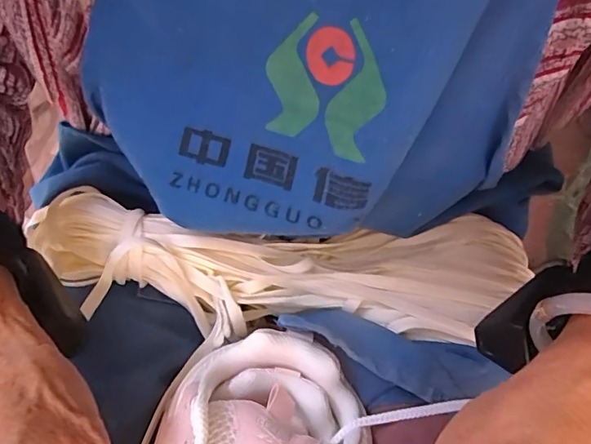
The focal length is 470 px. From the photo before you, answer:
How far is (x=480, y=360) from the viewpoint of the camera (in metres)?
0.269

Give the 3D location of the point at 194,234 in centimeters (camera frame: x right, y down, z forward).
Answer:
(-6.4, 0.8, 30.0)

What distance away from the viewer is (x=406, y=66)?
0.191 metres

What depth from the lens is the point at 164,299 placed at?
31.4cm

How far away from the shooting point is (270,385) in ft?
0.837

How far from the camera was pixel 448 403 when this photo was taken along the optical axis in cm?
26.0

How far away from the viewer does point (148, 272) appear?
0.960 ft

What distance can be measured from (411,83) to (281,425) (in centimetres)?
17.4

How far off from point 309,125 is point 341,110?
2.1 centimetres

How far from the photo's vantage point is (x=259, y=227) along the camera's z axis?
0.258m

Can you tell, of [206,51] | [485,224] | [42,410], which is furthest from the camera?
[485,224]

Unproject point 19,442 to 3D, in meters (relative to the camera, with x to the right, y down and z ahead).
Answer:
(-0.095, 0.076, 0.162)

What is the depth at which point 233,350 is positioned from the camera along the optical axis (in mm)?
267

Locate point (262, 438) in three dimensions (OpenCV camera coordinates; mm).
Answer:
(-16, 102, 220)

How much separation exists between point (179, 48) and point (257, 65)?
42 millimetres

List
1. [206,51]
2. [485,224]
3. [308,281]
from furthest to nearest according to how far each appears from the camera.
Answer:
[485,224]
[308,281]
[206,51]

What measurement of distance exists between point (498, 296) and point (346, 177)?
0.142 meters

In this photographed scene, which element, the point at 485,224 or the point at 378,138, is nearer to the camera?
the point at 378,138

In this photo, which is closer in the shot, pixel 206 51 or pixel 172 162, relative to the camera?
pixel 206 51

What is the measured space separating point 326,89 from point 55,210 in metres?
0.194

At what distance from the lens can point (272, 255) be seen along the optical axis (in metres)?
0.306
